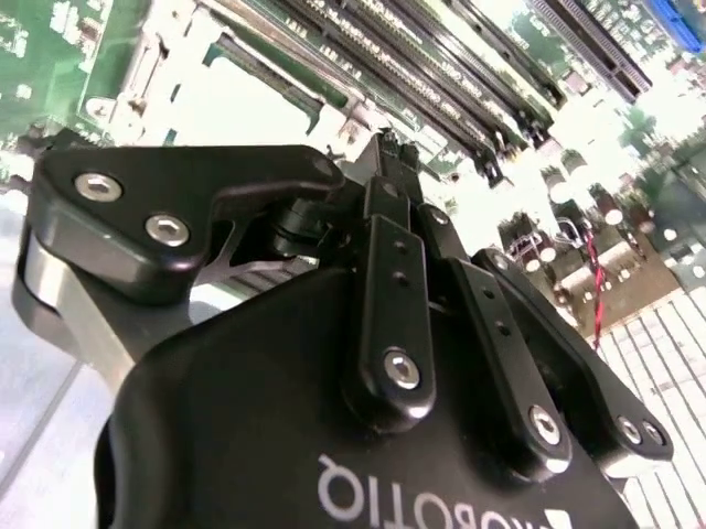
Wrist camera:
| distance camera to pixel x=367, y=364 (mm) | 68 |
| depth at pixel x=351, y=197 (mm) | 126 |
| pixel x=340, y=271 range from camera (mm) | 96 |
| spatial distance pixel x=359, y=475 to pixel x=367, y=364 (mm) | 16 |
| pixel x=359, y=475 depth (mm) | 61 |
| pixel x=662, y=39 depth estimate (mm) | 138 |
